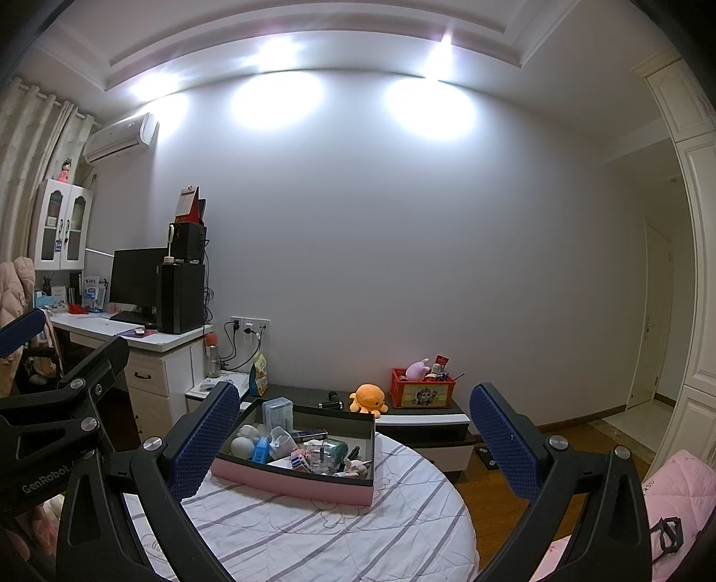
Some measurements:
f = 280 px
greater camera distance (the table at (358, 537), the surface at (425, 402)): the surface at (425, 402)
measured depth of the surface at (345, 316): 5.1 ft
